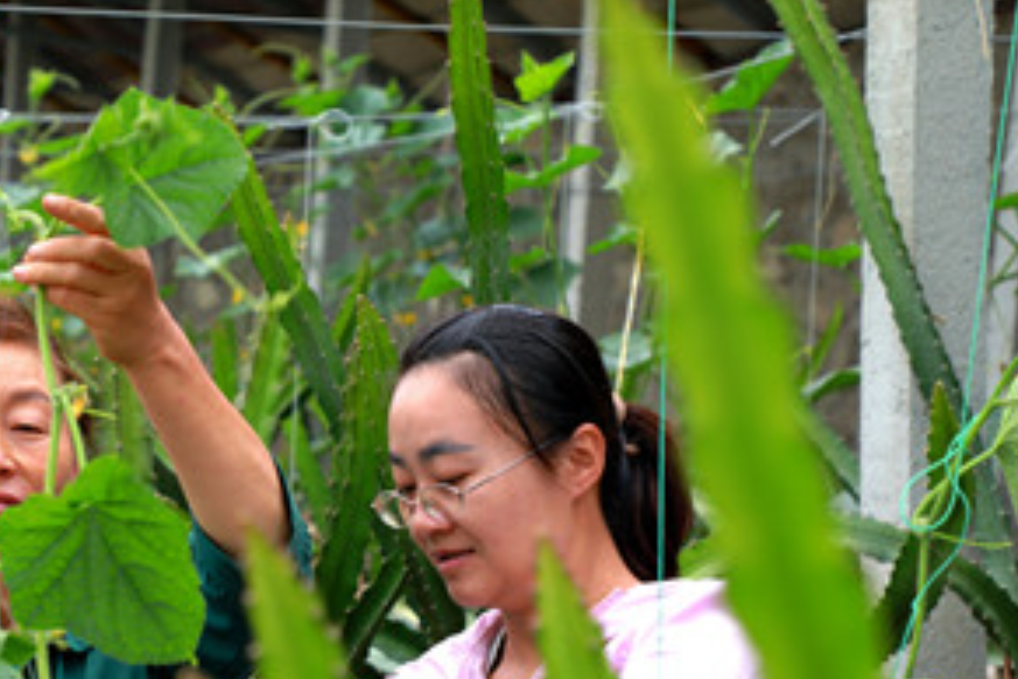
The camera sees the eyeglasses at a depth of 2.39 m.
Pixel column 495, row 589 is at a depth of 2.40 m.
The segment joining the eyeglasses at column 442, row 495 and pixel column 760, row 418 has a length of 1.11 m.
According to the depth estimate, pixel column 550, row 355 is 2.46 m from the camera.
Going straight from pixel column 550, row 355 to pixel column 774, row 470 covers 1.19 m.
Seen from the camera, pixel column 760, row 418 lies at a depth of 1.27 m.
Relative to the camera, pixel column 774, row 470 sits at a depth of 1.27 m.
